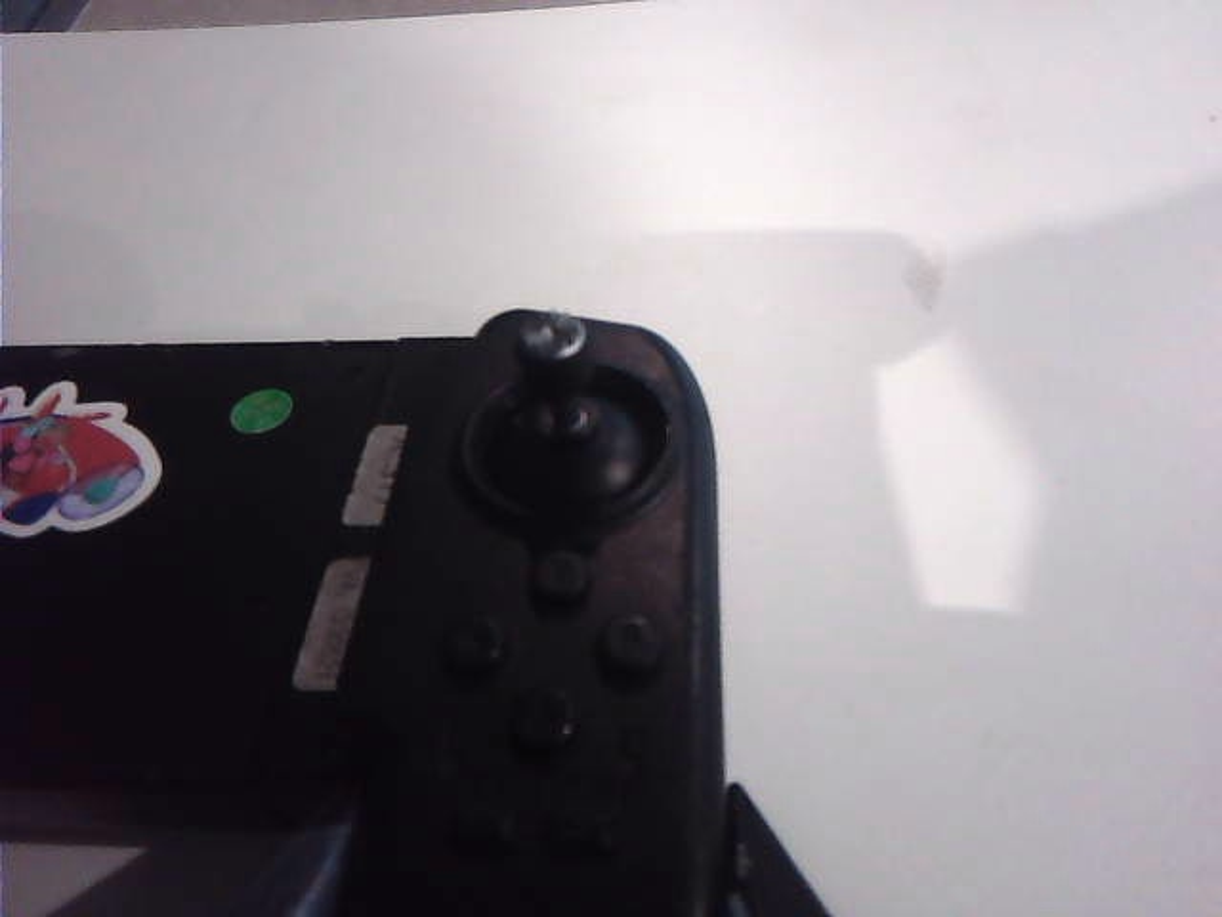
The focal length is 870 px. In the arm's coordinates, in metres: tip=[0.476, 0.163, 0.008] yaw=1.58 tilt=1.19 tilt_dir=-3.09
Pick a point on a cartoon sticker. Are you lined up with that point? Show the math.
Cartoon sticker: at (79, 467)
Going straight down, the gripper lands at: (540, 793)
Offset right in the picture: about -0.079 m
Offset up in the picture: about 0.053 m
Picture right, in the arm's axes = (cos(yaw), sin(yaw)) = (cos(1.58), sin(1.58)) = (-0.009, 1.000)
Picture up, in the arm's axes = (-sin(yaw), cos(yaw)) = (-1.000, -0.009)
Move = offset right * picture right + offset up * picture up = -0.079 * (-0.009, 1.000) + 0.053 * (-1.000, -0.009) = (-0.052, -0.079) m
Target = tip + move = (0.476, 0.163) + (-0.052, -0.079) = (0.424, 0.084) m
Distance to move = sqrt((-0.052)^2 + (-0.079)^2) = 0.095 m
Lined up (within 0.02 m)? 0.095 >= 0.02, so no
